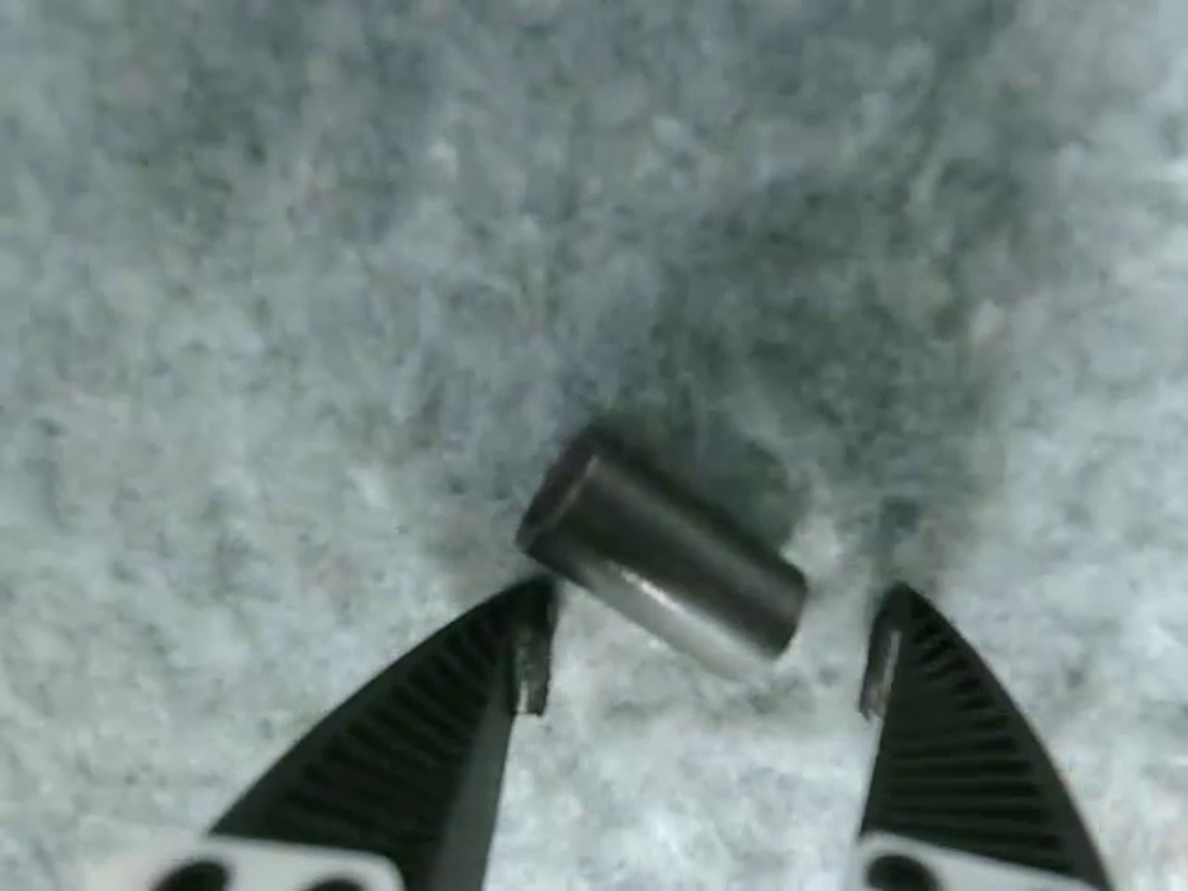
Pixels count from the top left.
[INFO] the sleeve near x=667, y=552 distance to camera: 10 centimeters
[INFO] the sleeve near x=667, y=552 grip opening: 2 centimeters
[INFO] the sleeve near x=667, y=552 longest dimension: 4 centimeters
